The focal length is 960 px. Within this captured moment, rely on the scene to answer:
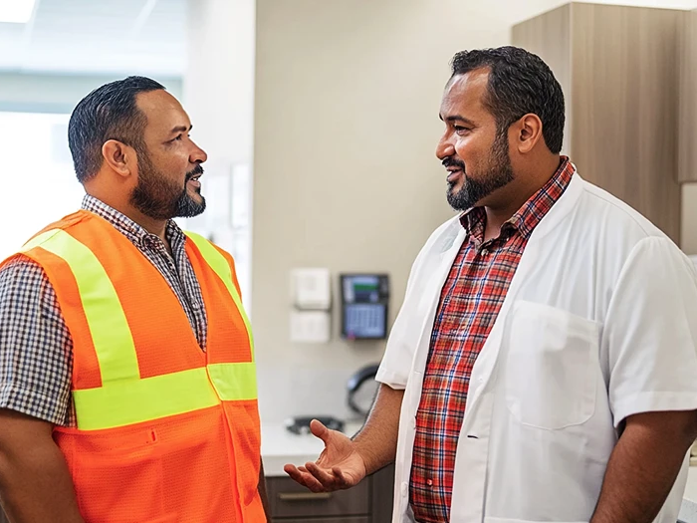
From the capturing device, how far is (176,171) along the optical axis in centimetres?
189

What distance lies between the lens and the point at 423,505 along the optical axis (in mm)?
1836

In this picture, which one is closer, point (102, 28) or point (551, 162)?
point (551, 162)

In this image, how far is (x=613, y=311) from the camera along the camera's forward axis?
5.30 feet

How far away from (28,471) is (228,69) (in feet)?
8.08

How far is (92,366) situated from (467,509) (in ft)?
2.29

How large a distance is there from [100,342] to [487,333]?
2.27 ft

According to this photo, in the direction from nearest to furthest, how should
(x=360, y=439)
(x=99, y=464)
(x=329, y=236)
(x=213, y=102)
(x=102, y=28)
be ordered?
(x=99, y=464)
(x=360, y=439)
(x=329, y=236)
(x=213, y=102)
(x=102, y=28)

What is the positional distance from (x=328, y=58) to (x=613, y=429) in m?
2.00

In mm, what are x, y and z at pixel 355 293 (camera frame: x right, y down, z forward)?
(26, 109, 3307)

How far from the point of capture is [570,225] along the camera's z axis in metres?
1.74

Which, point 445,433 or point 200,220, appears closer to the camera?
point 445,433

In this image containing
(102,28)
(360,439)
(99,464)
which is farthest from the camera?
(102,28)

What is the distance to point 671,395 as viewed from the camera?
1552 millimetres

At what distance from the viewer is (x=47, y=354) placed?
157cm

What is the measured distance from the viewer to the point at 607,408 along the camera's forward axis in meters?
1.65

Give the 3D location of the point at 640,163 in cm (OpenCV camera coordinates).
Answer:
(96, -32, 317)

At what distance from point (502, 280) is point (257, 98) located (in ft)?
5.50

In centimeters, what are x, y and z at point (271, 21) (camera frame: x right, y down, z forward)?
(-26, -81, 326)

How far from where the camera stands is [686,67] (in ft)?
10.1

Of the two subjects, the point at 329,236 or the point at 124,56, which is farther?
the point at 124,56

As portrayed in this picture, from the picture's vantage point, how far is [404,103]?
11.1 ft
